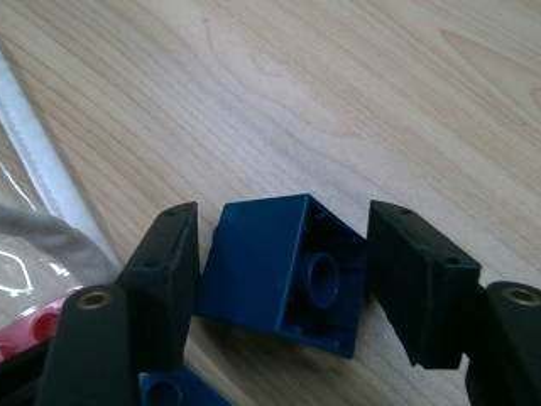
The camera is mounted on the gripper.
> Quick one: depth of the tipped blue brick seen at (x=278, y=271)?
3.0 in
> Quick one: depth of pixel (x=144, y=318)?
2.5 in
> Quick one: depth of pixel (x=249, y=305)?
3.0 in
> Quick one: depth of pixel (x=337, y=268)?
3.4 in
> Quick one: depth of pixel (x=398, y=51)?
5.6 in
